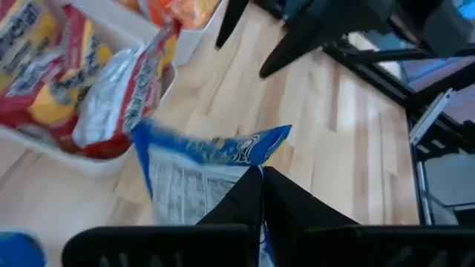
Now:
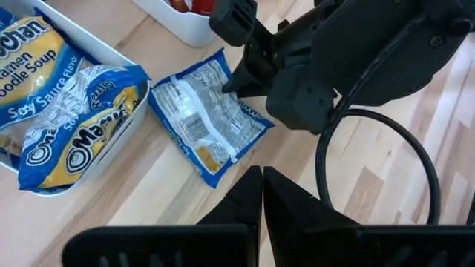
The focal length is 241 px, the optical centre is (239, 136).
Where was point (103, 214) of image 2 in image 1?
out of view
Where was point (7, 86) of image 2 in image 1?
out of view
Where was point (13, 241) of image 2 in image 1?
out of view
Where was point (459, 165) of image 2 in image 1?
[399, 215]
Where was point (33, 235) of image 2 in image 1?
out of view
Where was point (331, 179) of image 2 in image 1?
out of view
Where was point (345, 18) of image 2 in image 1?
moved
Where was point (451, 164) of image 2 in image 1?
[394, 217]
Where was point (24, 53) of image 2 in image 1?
out of view
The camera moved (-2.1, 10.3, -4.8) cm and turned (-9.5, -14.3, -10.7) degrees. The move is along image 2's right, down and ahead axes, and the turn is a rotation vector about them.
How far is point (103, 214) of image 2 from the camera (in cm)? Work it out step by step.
Same point in image 1: out of view, so can't triangulate
Depth by eye ≈ 27.7 cm
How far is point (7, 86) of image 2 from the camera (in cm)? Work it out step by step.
Same point in image 1: out of view, so can't triangulate
Depth by eye ≈ 20.2 cm
